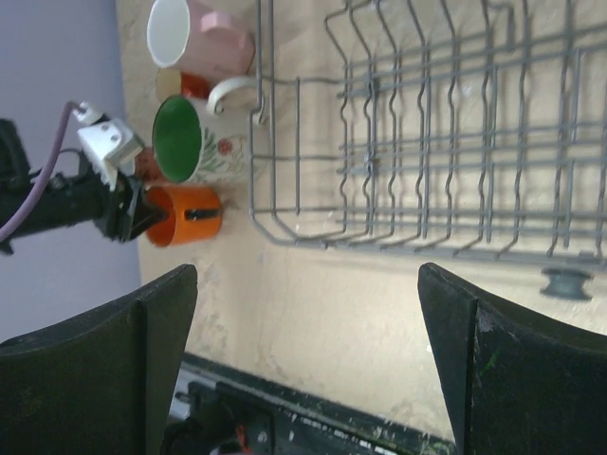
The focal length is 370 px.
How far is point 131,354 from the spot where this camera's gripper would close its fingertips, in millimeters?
72

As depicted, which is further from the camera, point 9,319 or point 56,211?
point 9,319

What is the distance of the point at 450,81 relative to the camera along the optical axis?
13.66 inches

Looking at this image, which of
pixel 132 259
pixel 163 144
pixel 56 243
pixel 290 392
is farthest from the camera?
pixel 132 259

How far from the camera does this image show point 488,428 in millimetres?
91

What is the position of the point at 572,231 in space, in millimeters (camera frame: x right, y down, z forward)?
(216, -1, 302)

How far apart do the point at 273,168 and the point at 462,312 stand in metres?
0.340

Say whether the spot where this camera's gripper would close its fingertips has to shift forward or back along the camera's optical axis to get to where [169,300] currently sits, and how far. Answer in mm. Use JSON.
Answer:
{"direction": "back", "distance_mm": 28}

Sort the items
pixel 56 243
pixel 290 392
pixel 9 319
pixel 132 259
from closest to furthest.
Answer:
pixel 290 392 → pixel 9 319 → pixel 56 243 → pixel 132 259

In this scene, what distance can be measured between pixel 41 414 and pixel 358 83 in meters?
0.403

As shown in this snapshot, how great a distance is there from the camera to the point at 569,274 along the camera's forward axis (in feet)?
0.765

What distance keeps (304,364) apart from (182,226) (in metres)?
0.250

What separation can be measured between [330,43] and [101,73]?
0.519 m

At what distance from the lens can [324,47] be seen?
16.87 inches

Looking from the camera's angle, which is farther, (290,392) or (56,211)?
(290,392)

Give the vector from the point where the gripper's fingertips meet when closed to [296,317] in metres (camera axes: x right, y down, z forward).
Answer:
(-0.017, 0.097, 0.350)

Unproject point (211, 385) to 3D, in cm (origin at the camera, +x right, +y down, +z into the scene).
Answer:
(-16.4, 25.7, 62.3)

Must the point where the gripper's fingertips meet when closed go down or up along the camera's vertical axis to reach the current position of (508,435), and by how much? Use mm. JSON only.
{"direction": "down", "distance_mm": 30}

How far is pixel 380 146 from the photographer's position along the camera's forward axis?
1.300 feet

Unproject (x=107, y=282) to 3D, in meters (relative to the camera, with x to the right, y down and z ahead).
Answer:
(-0.393, 0.096, 0.718)

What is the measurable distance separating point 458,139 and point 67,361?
354mm

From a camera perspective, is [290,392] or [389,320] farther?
[290,392]

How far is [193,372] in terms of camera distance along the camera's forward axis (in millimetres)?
656

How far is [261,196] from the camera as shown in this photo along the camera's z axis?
515 millimetres

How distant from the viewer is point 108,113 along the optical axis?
0.718 m

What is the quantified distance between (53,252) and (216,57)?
0.465 meters

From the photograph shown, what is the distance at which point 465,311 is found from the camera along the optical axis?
104 mm
